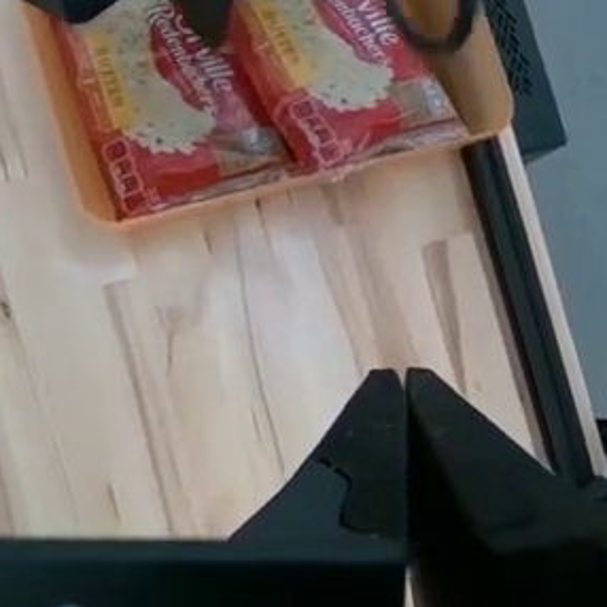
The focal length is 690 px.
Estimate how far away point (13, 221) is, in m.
0.362
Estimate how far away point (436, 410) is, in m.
0.088
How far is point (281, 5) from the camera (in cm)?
38.0
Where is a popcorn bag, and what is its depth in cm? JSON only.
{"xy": [187, 145], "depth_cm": 35.6}
